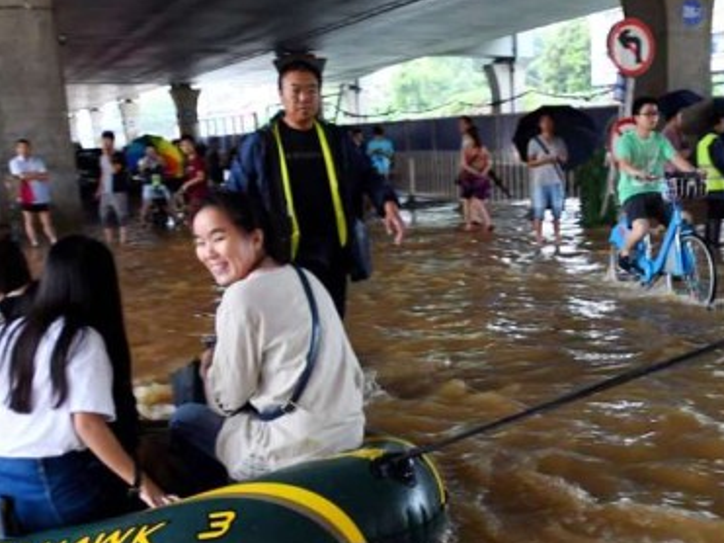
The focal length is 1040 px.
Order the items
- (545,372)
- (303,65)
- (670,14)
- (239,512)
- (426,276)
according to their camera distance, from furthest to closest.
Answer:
(670,14)
(426,276)
(545,372)
(303,65)
(239,512)

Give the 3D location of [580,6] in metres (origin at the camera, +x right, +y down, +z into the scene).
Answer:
(5.33, -6.34, 25.30)

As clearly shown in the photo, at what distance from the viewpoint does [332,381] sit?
11.9 feet

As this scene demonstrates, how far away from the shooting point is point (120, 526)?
329cm

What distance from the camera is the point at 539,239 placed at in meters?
13.2

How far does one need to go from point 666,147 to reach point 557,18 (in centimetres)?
1926

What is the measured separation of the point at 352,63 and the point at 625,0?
22950mm

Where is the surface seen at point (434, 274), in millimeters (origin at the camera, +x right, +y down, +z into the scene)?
(782, 41, 10972)

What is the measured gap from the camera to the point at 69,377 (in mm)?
3289

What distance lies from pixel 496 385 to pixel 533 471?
5.15 feet

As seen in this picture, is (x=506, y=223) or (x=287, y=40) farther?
(x=287, y=40)

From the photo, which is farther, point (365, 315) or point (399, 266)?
point (399, 266)

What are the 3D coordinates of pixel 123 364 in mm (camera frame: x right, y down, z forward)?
(-750, 304, 3420)

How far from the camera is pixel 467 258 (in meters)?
12.1

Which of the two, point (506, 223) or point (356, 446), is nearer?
point (356, 446)

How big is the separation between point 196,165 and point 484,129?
700 cm

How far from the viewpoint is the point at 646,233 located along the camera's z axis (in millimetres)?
8807

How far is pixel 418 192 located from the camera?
2494cm

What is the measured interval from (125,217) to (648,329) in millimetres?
15442

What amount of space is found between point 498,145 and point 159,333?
1509 cm

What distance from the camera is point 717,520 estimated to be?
3.77m

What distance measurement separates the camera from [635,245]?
9.09 metres

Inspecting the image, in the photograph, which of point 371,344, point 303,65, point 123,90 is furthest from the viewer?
point 123,90
